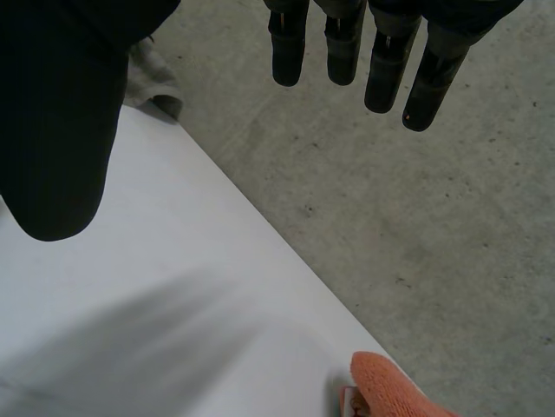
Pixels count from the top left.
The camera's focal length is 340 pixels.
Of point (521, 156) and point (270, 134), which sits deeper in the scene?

Point (270, 134).

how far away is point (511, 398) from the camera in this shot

54.9 centimetres.

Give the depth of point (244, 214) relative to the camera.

60.2 centimetres.

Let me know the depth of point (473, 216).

55.5 centimetres.

